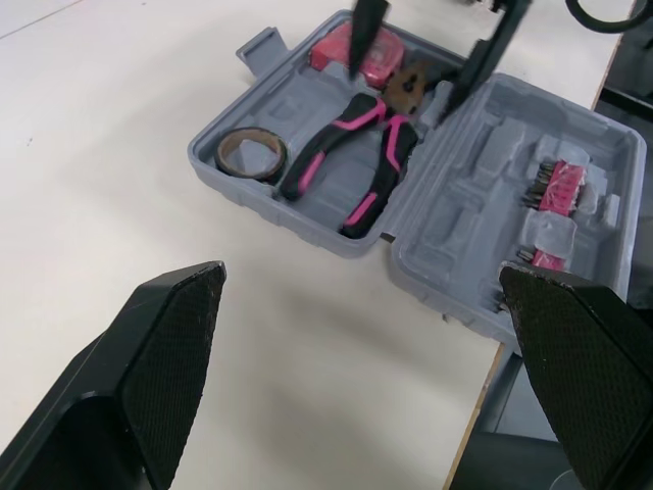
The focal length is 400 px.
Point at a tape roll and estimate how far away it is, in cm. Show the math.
Position in the image: (232, 138)
Edge pixels: (217, 146), (285, 159)
Apparent size = sqrt((285 - 217)^2 + (159 - 146)^2) = 69 px
Actual size ≈ 4.1 cm
Distance = focal length * actual size / apparent size = 400 * 4.1 / 69 = 23.8 cm
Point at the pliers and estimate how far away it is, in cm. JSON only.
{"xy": [400, 101], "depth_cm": 27.6}
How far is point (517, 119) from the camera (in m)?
0.286
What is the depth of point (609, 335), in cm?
6.4
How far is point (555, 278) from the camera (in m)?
0.081
